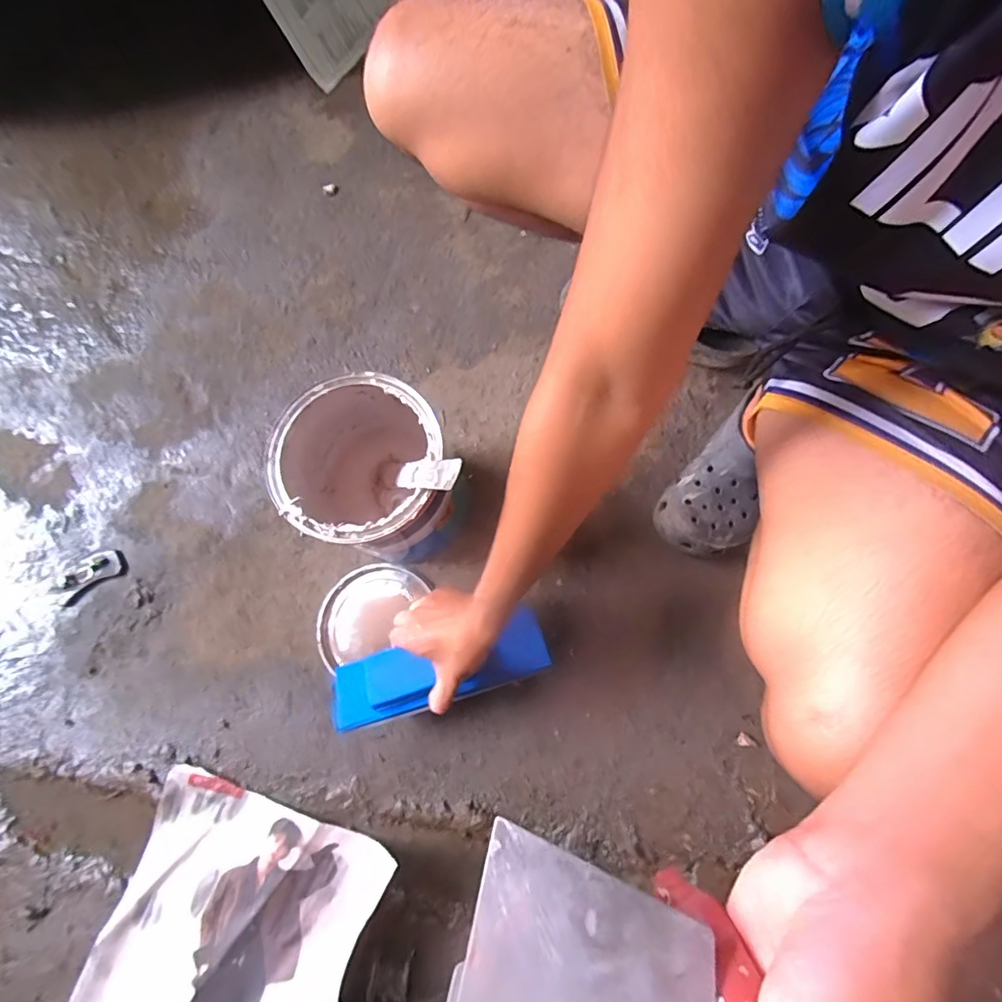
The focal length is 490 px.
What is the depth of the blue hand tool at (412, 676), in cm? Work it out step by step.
Edges: (333, 701), (544, 638)
Physical span parallel to the image plane ≈ 23.2 cm
Span in pixels = √((544 - 333)² + (701 - 638)²) = 220 px
Distance = focal length · physical span / span in pixels = 490 · 23.2 / 220 = 51.7 cm
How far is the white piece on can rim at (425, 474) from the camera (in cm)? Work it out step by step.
Edges: (397, 476), (459, 475)
Physical span parallel to the image plane ≈ 5.6 cm
Span in pixels = √((459 - 397)² + (476 - 475)²) = 62 px
Distance = focal length · physical span / span in pixels = 490 · 5.6 / 62 = 44.3 cm
